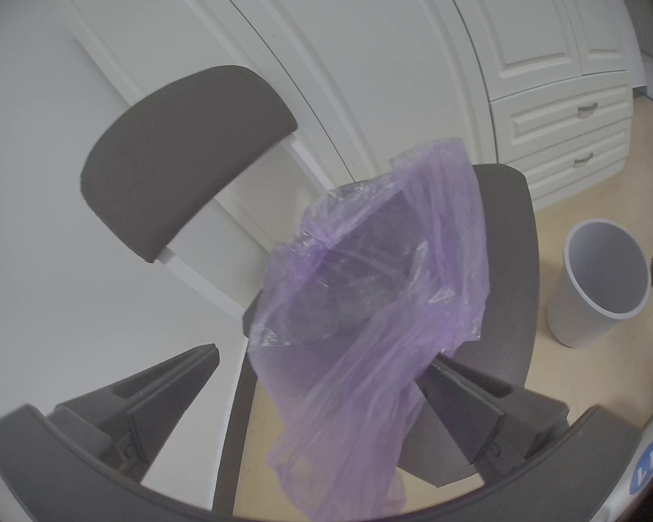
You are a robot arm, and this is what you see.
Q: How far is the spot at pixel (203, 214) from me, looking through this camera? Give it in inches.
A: 29.2 in.
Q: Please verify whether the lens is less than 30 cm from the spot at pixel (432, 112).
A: No.
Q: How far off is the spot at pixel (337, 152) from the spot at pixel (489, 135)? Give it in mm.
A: 403 mm.
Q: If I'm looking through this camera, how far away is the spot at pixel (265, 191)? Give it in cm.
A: 56.0 cm.
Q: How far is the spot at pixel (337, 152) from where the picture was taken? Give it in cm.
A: 47.4 cm.
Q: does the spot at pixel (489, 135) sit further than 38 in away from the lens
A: No.
